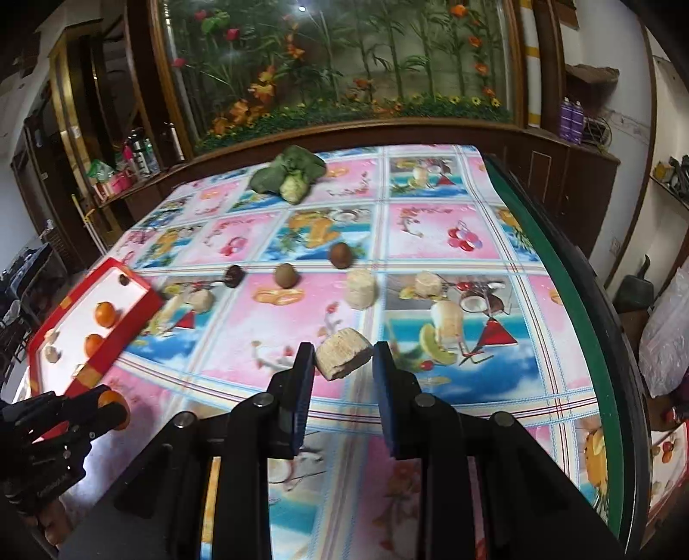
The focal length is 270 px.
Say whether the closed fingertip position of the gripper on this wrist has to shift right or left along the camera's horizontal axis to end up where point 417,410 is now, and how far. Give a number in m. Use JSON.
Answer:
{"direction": "right", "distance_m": 0.021}

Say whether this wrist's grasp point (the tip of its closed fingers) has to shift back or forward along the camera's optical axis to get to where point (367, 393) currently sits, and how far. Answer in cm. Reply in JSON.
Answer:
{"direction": "forward", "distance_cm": 3.5}

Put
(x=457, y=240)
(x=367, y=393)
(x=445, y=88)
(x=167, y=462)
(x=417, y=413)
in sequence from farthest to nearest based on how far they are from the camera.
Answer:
(x=445, y=88), (x=457, y=240), (x=367, y=393), (x=417, y=413), (x=167, y=462)

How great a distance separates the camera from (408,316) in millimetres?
206

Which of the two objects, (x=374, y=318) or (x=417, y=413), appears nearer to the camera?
(x=417, y=413)

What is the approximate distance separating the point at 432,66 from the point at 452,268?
1205 millimetres

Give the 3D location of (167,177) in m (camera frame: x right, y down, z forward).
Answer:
(-1.015, -0.622, 1.212)

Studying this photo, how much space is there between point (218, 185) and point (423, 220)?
469 millimetres

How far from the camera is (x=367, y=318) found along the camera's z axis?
21.2 centimetres

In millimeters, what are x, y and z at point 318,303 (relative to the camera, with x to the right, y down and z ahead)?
(-20, 17, 232)

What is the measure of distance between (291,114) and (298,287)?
4.000 ft

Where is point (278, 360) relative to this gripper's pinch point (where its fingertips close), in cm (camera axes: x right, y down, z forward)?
(-4.9, 2.2, 6.4)

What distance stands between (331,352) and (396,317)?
0.107m

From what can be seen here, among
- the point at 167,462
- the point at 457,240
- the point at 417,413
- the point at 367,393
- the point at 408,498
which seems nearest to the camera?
the point at 167,462

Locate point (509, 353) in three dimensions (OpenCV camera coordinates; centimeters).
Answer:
(12.4, 5.1, 16.2)

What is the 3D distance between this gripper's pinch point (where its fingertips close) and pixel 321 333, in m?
0.080

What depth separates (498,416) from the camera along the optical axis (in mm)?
61

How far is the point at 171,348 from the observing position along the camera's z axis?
0.708 feet

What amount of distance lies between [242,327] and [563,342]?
278 millimetres

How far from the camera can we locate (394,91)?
97.3cm

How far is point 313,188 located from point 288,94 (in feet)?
3.268

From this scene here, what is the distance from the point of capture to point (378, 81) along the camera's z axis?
953 millimetres

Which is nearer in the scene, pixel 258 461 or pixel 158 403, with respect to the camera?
pixel 258 461

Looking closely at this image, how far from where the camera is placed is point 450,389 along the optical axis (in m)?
0.155

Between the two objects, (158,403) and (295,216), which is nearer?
(158,403)

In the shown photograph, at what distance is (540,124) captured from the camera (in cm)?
90.6

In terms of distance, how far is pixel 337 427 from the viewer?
5.89 inches
